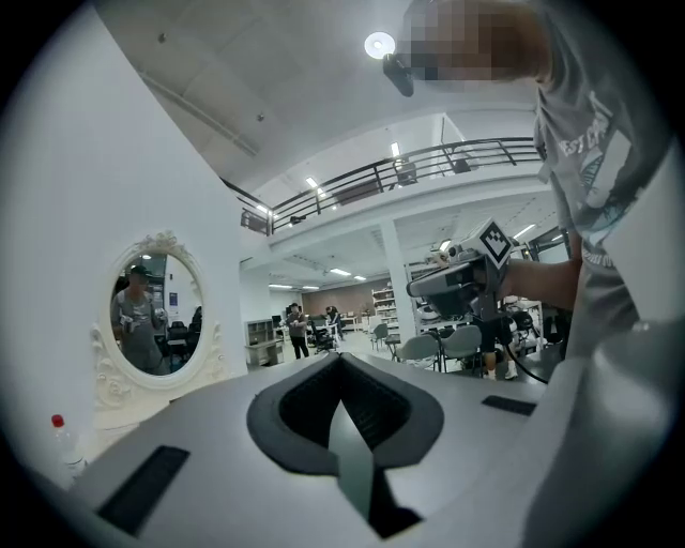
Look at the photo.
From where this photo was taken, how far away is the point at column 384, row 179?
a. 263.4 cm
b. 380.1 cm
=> a
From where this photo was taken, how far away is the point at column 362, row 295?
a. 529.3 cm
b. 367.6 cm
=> a
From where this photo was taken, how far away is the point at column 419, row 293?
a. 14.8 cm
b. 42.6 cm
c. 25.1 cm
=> c
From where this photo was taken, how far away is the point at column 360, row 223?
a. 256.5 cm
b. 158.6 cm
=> a
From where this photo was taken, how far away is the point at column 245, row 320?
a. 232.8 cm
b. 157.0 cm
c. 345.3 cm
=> c
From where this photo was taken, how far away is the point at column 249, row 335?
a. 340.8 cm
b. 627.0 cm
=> a
